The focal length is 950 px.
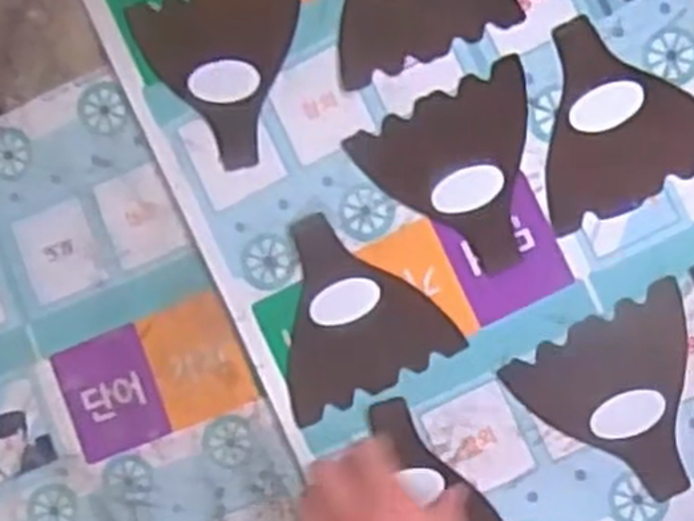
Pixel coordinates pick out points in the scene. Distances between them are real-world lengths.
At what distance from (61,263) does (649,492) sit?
443 mm

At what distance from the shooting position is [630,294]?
23.38 inches

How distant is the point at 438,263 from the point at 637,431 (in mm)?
171

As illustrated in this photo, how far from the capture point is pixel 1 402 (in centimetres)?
72.7

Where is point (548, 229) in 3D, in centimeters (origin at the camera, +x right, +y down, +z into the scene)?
(13.3, -2.0, 61.6)

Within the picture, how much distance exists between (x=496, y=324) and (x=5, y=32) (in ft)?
1.298

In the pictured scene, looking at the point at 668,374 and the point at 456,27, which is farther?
the point at 456,27

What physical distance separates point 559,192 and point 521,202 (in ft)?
0.083

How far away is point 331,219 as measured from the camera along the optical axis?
65.6cm

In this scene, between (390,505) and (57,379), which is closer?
(390,505)

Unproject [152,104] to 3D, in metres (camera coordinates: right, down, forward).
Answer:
(-0.131, -0.106, 0.699)

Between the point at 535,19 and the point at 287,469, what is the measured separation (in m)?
0.347

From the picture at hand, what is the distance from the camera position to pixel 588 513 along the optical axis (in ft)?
1.943

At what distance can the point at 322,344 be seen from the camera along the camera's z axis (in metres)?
0.654

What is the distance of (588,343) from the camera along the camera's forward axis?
0.601 metres

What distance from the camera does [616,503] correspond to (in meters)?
0.587

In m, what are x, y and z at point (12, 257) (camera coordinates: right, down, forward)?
(-0.236, 0.000, 0.735)

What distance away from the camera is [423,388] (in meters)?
0.632

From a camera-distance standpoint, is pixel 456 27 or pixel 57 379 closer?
pixel 456 27

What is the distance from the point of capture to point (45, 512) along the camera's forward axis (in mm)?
718

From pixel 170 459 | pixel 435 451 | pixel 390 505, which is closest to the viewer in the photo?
pixel 390 505

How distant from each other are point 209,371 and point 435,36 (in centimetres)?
27.8

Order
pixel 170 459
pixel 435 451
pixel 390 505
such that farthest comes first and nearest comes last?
pixel 170 459 → pixel 435 451 → pixel 390 505
